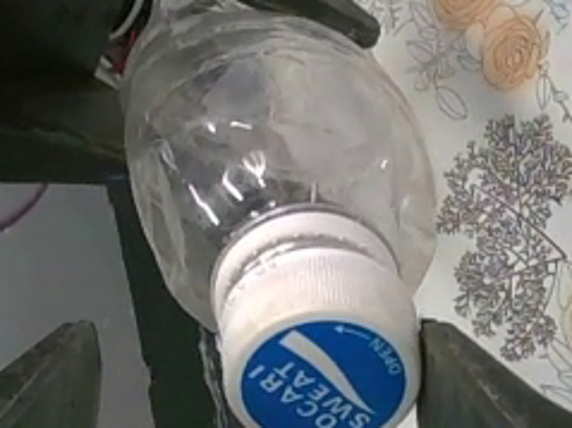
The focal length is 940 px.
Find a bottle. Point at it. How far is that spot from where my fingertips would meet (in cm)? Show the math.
Where the fingertips would meet: at (257, 339), depth ~ 14.9 cm
Bottle: at (283, 190), depth ~ 16.4 cm
Forward = object depth - fingertip depth = 16.4 - 14.9 = 1.5 cm
Right of the fingertips ~ 0.4 cm
Down from the fingertips ~ -2.4 cm
Distance = sqrt(forward**2 + right**2 + down**2) = sqrt(1.5**2 + 0.4**2 + (-2.4)**2) = 2.9 cm
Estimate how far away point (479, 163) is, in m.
0.34
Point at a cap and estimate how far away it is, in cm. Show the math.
Position in the image: (309, 297)
Edge pixels: (221, 345), (415, 317)
Apparent size = sqrt((415 - 221)**2 + (345 - 317)**2) = 196 px
Actual size ~ 2.9 cm
Depth = focal length * actual size / apparent size = 940 * 2.9 / 196 = 13.9 cm
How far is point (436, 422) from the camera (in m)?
0.13
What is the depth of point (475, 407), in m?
0.10
